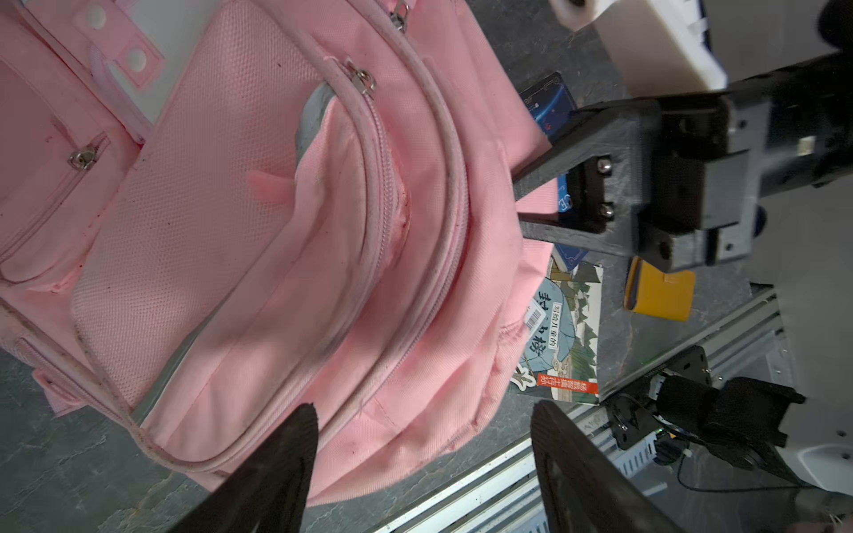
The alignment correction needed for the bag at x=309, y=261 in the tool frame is 5.0 centimetres left and 2.6 centimetres up.
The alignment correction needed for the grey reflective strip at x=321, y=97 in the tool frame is 4.1 centimetres left and 8.7 centimetres up.
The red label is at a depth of 38.0 centimetres.
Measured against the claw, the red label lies right.
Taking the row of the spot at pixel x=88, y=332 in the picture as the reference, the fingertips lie below it.
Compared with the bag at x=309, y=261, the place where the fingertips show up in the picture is lower.
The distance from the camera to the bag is 13.1 centimetres.
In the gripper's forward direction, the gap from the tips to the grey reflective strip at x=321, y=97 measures 7.5 centimetres.
